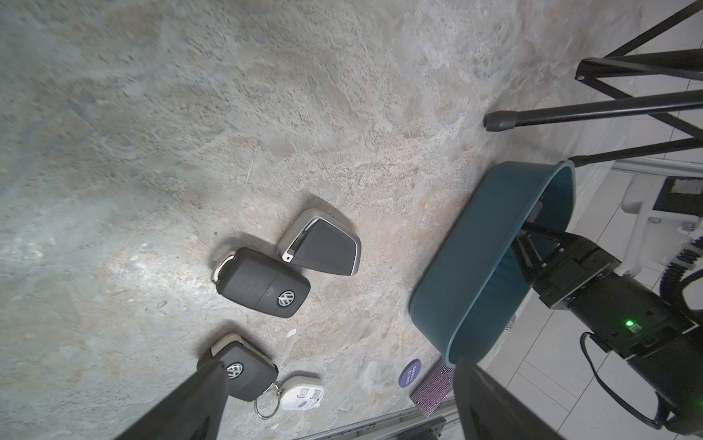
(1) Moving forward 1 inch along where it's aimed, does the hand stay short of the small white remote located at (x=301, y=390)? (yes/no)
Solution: yes
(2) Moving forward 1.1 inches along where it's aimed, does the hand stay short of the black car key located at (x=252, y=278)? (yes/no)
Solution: yes
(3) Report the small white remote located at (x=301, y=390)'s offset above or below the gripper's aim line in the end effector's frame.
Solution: The gripper should go 5.5 inches down.
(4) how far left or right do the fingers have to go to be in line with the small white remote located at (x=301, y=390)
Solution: Something like 1.5 inches to the left.
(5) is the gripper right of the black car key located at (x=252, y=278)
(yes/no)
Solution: yes
